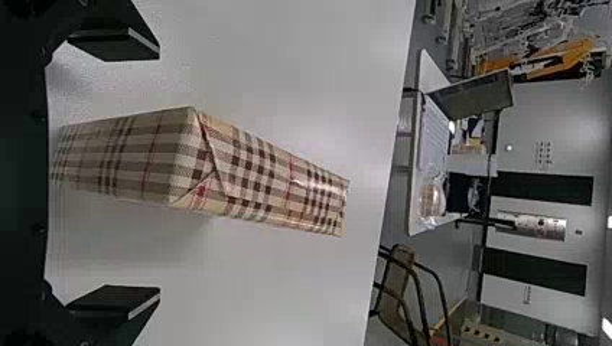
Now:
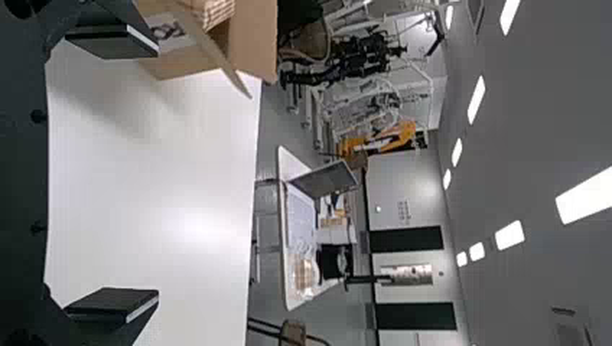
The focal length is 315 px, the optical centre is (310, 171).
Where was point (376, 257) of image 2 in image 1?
[494, 200]
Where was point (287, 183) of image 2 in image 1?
[426, 96]
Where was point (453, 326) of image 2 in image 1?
[581, 291]
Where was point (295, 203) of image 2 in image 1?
[431, 121]
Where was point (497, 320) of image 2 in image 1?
out of view
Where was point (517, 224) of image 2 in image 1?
out of view
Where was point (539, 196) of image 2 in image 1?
out of view
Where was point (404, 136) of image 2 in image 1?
[571, 58]
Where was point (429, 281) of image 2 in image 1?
[559, 238]
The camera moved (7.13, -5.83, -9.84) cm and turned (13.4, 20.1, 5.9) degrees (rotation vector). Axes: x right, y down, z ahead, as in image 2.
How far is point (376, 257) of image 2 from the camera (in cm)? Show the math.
Same point in image 1: (494, 200)
Lens distortion: small
Without the rotation = (494, 200) rotated by (-13.4, -20.1, -5.9) degrees = (376, 257)
Parallax in x = 376 − 376 = 0 px, too small to triangulate
Depth by eye ≈ 1035.6 cm
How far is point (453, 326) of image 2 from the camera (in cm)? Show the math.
Same point in image 1: (581, 291)
Lens distortion: small
Without the rotation = (581, 291) rotated by (-13.4, -20.1, -5.9) degrees = (457, 327)
Parallax in x = 457 − 453 = 4 px, too small to triangulate
Depth by eye ≈ 909.4 cm
